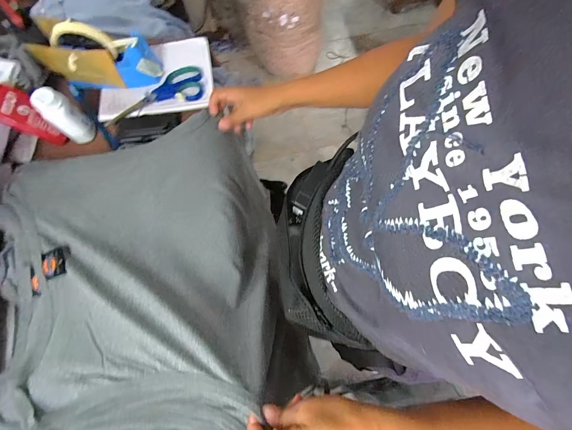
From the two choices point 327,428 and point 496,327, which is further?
point 327,428

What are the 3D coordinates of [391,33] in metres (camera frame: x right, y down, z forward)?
(0.580, -0.994, 1.608)

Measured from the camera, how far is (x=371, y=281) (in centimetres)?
26.6

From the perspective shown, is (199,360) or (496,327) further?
(199,360)

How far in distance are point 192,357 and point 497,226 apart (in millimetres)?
335

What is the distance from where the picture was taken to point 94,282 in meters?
0.400

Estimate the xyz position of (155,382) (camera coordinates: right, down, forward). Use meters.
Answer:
(-0.159, 0.202, 0.356)

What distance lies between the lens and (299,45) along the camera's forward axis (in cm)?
137.9

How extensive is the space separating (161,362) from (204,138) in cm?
33.4

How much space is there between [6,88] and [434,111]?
0.609 m

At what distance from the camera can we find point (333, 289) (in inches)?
11.86

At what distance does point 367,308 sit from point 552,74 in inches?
8.37

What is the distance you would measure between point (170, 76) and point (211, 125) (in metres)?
0.140

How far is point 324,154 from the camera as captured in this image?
148.2 cm

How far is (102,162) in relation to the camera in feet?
1.549

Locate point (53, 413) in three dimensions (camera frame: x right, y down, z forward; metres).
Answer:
(-0.278, 0.237, 0.351)

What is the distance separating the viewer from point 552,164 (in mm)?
127

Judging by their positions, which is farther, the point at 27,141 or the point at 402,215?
the point at 27,141

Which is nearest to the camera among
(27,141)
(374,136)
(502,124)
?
(502,124)

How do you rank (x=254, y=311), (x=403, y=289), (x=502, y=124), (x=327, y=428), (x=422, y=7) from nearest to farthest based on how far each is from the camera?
(x=502, y=124) < (x=403, y=289) < (x=327, y=428) < (x=254, y=311) < (x=422, y=7)

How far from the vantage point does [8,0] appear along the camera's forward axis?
16.15 inches

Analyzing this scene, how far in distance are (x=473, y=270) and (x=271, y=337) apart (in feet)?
1.034

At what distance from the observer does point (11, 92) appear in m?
0.455
